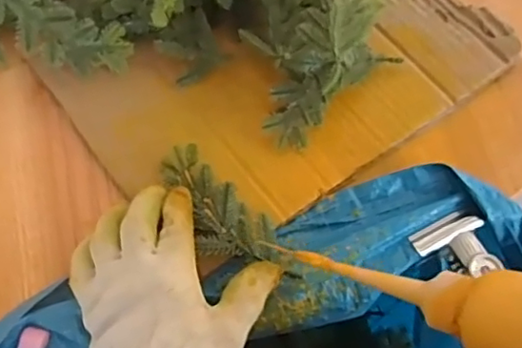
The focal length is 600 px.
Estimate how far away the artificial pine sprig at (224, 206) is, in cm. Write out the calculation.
Edges: (170, 154), (285, 266)
Actual span ~ 10.5 cm
Apparent span = sqrt((285 - 170)**2 + (266 - 154)**2) = 161 px
Depth = focal length * actual span / apparent span = 600 * 10.5 / 161 = 39.1 cm
